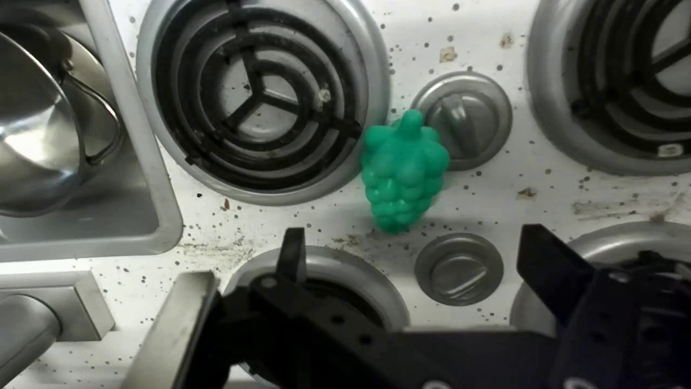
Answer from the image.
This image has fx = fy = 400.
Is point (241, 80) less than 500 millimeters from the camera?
Yes

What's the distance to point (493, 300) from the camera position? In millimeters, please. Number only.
254

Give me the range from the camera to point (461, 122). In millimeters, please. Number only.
199

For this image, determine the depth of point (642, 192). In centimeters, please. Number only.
21

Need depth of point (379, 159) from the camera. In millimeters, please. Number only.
192

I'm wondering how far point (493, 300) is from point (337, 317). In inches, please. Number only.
8

